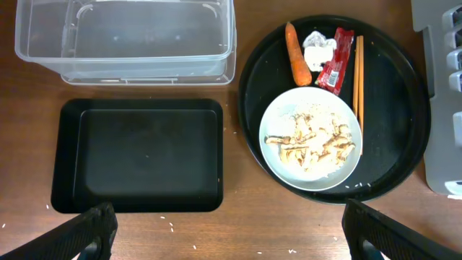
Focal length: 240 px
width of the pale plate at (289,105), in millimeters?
approximately 188 millimeters
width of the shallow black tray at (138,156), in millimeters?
approximately 276 millimeters
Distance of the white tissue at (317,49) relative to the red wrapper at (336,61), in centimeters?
approximately 4.8 centimeters
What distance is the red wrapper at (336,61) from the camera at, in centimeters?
approximately 45.2 centimeters
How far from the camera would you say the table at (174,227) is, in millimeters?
approximately 395 millimeters
